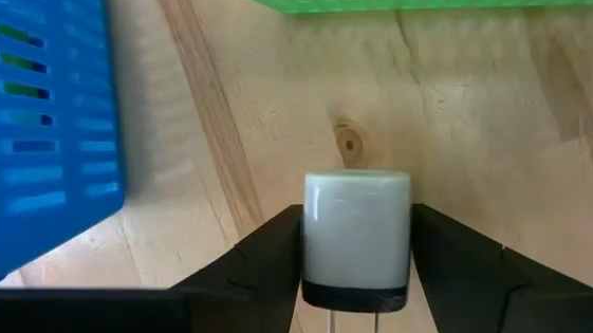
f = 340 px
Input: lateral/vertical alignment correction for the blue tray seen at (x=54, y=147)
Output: left 3.2 inches and up 1.1 inches
